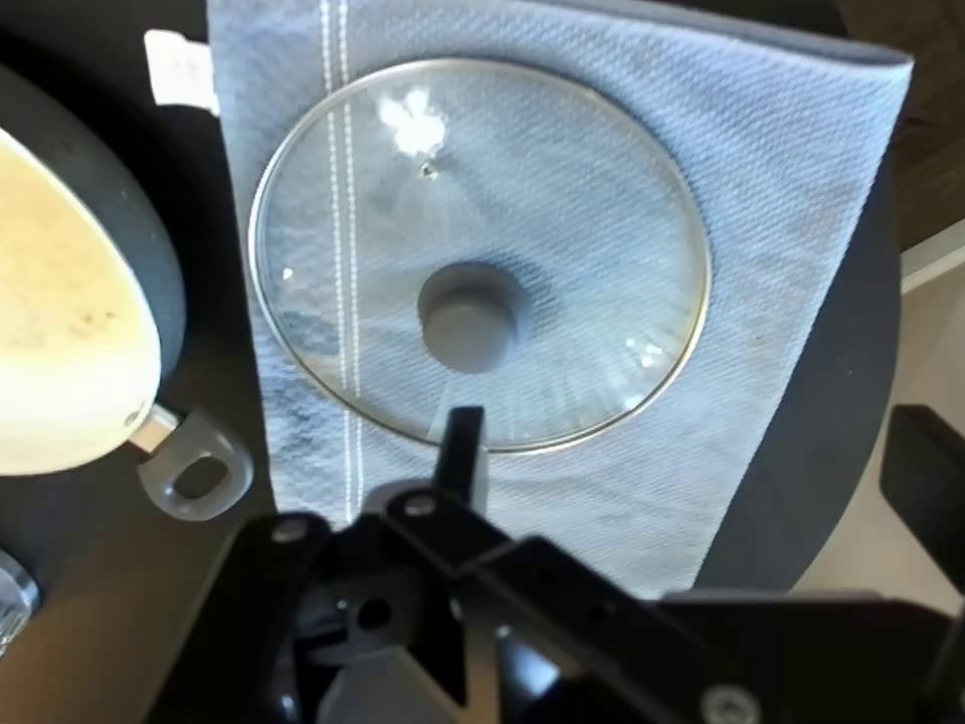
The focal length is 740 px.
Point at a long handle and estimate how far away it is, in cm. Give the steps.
Position in the image: (178, 440)
Edges: (140, 428), (237, 501)
Apparent size = √((237 - 140)² + (501 - 428)²) = 121 px
Real size ≈ 7.1 cm
Depth = focal length · real size / apparent size = 740 · 7.1 / 121 = 43.4 cm
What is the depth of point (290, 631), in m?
0.088
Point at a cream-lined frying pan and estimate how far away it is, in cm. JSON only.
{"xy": [44, 293], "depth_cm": 45.9}
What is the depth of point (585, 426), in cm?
50.4
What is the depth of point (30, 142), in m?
0.332
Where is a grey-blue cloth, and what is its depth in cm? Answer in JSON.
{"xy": [768, 102], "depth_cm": 36.7}
